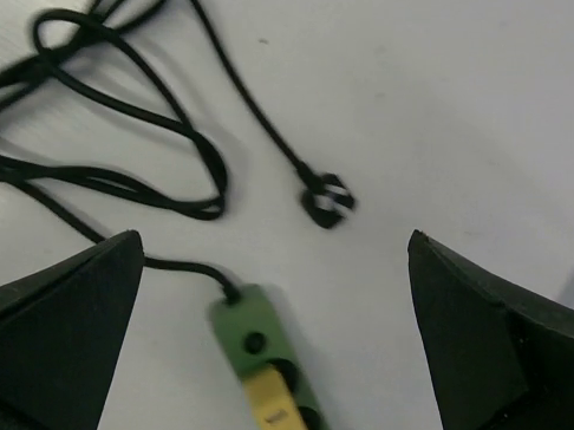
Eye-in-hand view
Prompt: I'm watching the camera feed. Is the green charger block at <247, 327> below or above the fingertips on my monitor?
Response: Below

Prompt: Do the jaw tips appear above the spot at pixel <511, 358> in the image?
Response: Yes

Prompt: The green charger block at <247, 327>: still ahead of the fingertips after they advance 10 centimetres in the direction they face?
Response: No

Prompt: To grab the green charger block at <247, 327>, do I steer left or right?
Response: Left

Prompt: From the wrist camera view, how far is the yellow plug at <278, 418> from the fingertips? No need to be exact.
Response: 19 centimetres

